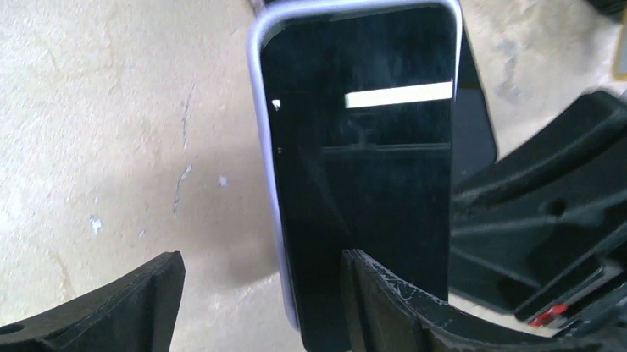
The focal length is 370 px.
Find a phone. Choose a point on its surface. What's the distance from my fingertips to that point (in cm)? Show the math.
Where the fingertips would meet: at (263, 258), depth ~ 14.8 cm
Phone: at (352, 53), depth ~ 12.0 cm
Ahead = object depth - fingertip depth = 12.0 - 14.8 = -2.8 cm
Right of the fingertips ~ 3.1 cm
Down from the fingertips ~ -7.2 cm
Distance = sqrt(ahead**2 + right**2 + down**2) = sqrt((-2.8)**2 + 3.1**2 + (-7.2)**2) = 8.3 cm
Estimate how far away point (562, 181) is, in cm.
15.1
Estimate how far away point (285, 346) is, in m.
0.234
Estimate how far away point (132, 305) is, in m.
0.099
